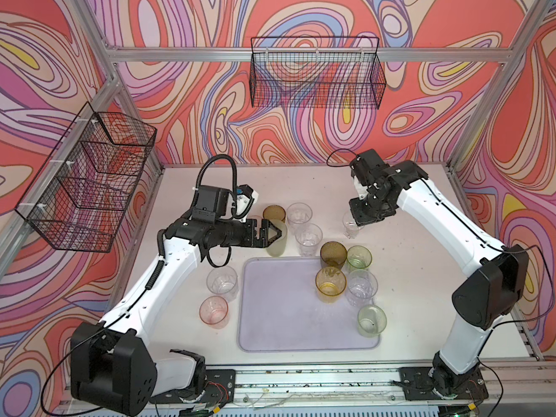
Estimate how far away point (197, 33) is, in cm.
88.8
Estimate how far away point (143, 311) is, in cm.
43.9
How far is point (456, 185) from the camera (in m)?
1.23
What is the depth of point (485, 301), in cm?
46.9
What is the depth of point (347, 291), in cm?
81.2
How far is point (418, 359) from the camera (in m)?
0.80
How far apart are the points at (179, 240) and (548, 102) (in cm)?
96.1
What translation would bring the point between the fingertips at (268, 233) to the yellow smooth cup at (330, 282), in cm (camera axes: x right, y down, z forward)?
17.6, 15.9, 11.2
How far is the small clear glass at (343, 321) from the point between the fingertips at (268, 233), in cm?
32.7
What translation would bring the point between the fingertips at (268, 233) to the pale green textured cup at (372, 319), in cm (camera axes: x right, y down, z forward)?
28.2, 24.0, 4.3
